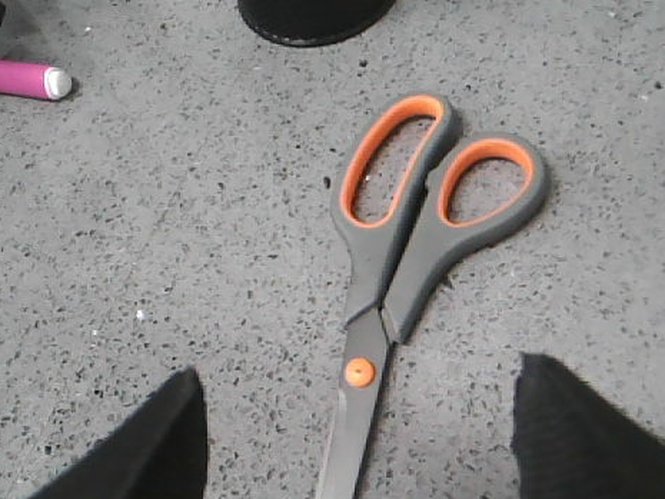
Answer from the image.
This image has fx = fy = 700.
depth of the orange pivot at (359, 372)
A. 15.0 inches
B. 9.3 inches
B
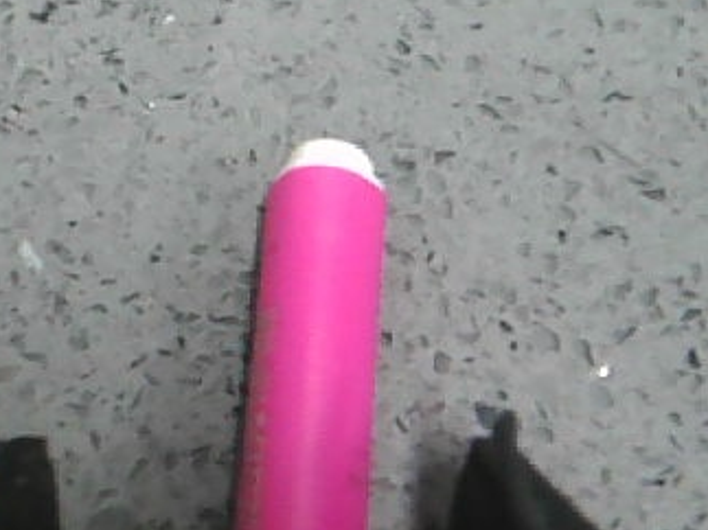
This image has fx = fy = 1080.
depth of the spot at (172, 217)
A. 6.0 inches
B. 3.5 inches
A
